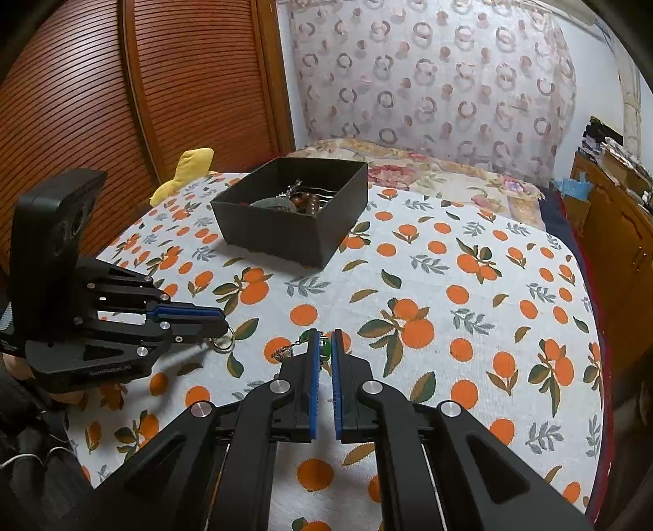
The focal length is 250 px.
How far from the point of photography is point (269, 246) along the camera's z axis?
0.240 m

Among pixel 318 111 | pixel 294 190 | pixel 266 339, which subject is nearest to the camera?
pixel 266 339

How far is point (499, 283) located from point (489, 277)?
1.1 centimetres

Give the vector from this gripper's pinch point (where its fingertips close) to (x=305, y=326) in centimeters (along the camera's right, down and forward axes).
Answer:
(-1.6, 0.2, 5.8)

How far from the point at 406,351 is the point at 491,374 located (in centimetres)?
6.7

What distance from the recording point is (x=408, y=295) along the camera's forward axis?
19.8cm

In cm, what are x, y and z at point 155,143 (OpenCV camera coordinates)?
(-61.7, -47.8, 66.5)

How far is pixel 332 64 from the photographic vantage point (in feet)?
5.031

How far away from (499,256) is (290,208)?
0.239 meters

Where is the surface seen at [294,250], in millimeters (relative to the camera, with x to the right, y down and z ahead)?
(-28, -23, 227)

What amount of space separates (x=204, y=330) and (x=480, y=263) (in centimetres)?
25.0

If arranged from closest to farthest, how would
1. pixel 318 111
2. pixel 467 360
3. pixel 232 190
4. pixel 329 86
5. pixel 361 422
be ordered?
1. pixel 361 422
2. pixel 467 360
3. pixel 232 190
4. pixel 329 86
5. pixel 318 111

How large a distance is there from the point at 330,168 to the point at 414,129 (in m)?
1.865

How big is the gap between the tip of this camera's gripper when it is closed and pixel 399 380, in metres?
0.060

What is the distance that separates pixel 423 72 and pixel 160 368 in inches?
84.11

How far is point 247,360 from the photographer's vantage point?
0.169m

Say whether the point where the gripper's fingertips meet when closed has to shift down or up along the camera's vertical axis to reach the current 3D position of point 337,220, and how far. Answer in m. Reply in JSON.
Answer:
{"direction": "up", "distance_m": 0.087}

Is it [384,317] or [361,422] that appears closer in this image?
[361,422]

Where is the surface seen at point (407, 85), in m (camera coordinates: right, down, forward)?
(0.629, -1.447, 1.433)

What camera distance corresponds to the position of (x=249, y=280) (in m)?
0.229

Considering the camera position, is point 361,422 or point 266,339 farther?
point 266,339

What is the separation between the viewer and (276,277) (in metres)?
0.228

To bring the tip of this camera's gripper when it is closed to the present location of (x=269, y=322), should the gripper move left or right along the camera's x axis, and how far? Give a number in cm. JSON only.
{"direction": "left", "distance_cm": 4.4}

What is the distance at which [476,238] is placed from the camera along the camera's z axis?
24.1 centimetres

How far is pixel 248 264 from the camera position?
24.6cm

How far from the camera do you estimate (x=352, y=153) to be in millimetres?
1223

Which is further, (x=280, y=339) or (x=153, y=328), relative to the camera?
(x=280, y=339)
